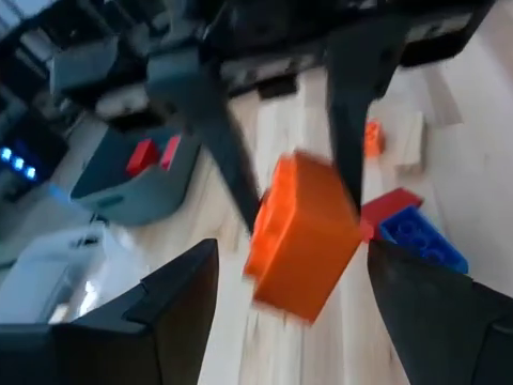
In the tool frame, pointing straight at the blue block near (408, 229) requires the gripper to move down.
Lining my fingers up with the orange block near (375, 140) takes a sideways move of 0.11 m to the right.
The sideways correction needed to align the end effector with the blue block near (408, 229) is 0.11 m to the right.
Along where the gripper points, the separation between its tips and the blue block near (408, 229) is 0.15 m.
